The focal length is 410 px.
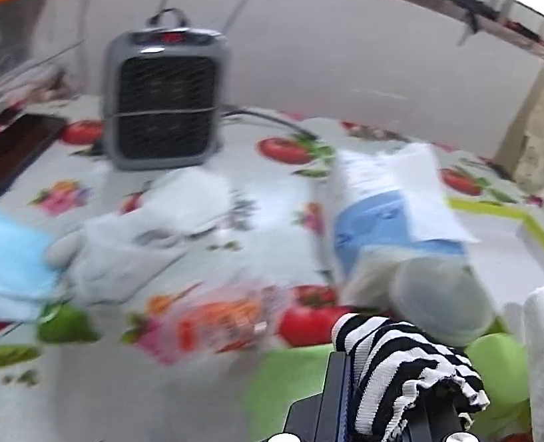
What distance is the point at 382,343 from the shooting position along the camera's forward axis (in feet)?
0.345

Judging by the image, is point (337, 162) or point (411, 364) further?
point (337, 162)

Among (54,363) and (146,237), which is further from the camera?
(146,237)

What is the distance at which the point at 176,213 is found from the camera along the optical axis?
0.290 m

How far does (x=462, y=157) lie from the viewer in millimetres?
591

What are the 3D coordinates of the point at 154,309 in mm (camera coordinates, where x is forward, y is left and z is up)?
(263, 80, -56)

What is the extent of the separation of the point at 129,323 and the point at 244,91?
1.819ft

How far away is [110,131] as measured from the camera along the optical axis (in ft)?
1.156

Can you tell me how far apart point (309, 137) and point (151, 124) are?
22.3 centimetres

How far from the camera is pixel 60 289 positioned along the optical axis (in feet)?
0.780

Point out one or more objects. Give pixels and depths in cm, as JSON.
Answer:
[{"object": "tabletop", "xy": [34, 404], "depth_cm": 19.2}, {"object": "black-and-white striped cloth", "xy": [401, 377], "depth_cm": 8.9}]

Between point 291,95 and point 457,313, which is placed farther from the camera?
point 291,95

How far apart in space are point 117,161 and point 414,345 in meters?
0.344

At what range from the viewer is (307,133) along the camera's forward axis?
51.6 cm

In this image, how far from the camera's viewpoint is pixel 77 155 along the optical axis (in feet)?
1.305

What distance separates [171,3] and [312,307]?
0.583 metres

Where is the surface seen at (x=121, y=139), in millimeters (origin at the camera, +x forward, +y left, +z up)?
(358, 141, 75)

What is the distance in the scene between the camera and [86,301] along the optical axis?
0.843ft
